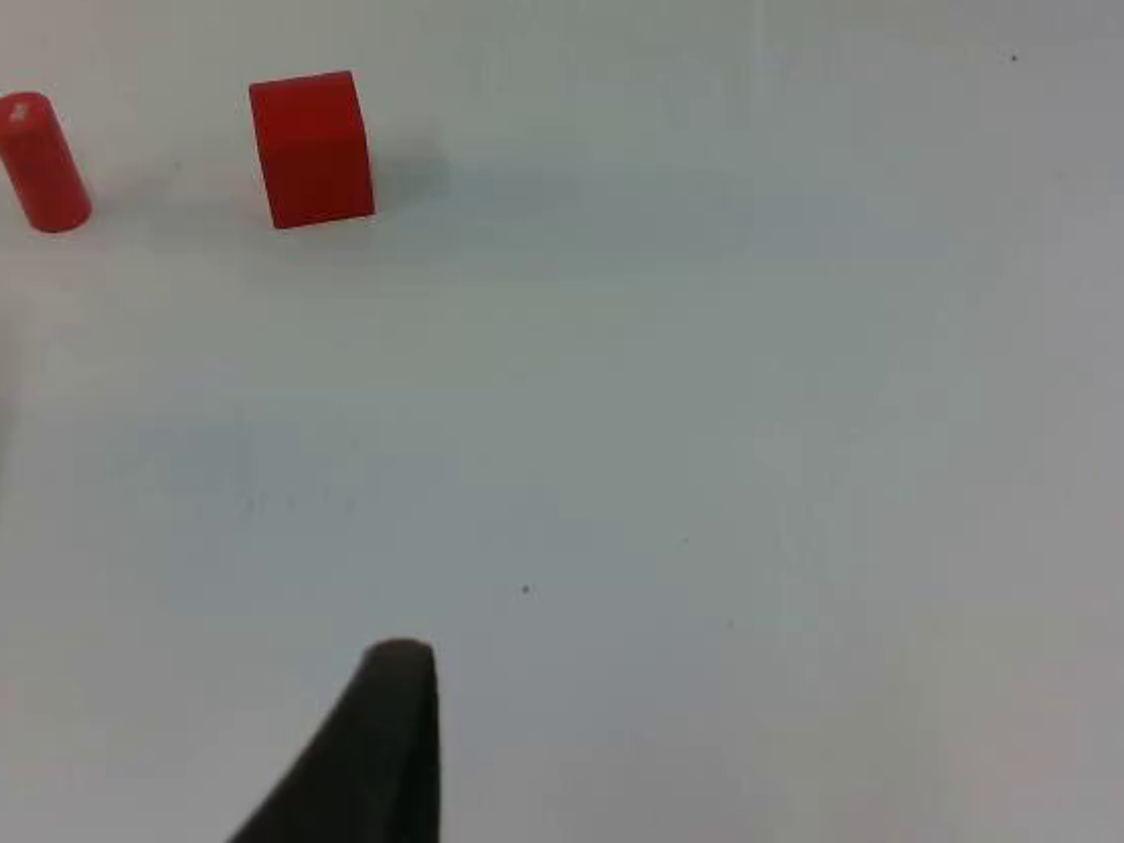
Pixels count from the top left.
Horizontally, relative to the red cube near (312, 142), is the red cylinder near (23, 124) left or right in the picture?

left

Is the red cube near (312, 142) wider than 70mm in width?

No

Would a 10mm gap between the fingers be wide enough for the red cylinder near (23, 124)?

No

